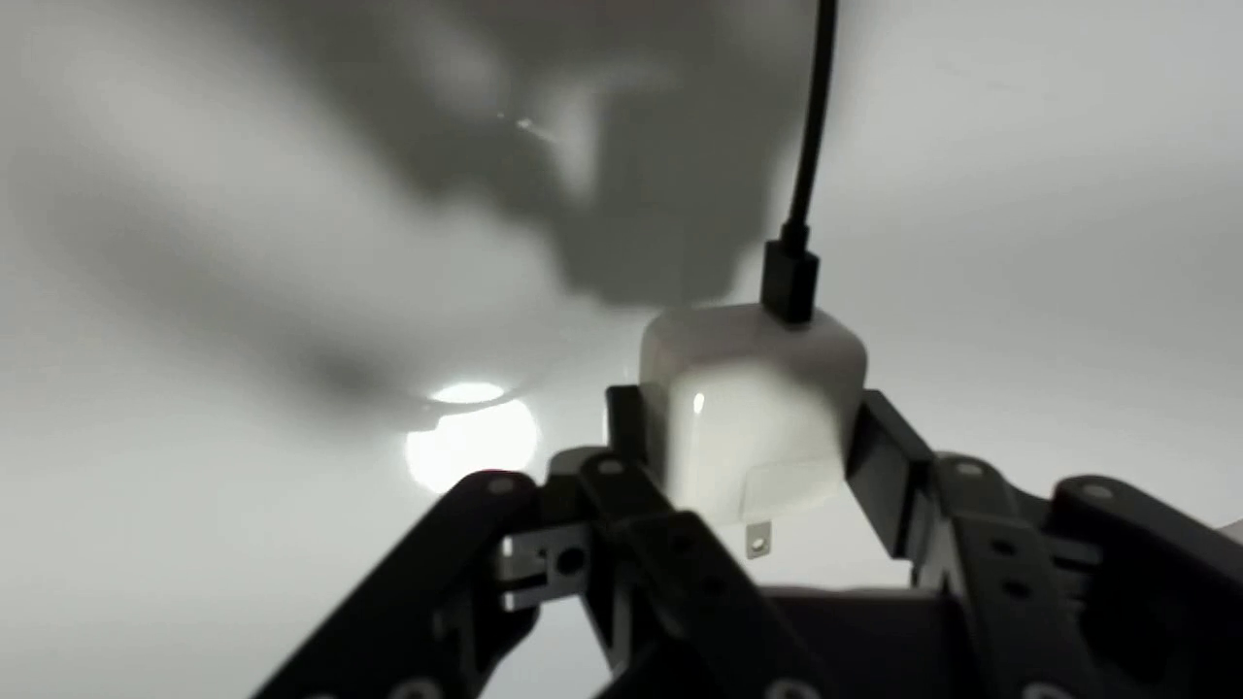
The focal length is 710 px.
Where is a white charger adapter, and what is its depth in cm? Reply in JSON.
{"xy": [749, 380], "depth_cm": 14.1}
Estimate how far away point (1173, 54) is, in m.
0.225
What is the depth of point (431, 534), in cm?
10.4
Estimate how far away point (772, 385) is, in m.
0.143
